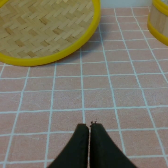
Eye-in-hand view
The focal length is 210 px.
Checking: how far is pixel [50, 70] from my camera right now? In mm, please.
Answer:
about 382 millimetres
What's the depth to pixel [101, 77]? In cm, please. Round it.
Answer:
about 37 centimetres
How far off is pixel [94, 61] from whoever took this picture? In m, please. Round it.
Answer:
about 0.40 metres
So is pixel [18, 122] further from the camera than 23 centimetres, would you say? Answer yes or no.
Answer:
yes
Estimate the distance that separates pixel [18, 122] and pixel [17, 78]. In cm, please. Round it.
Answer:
about 10 centimetres
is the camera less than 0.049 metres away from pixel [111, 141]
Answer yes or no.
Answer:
no
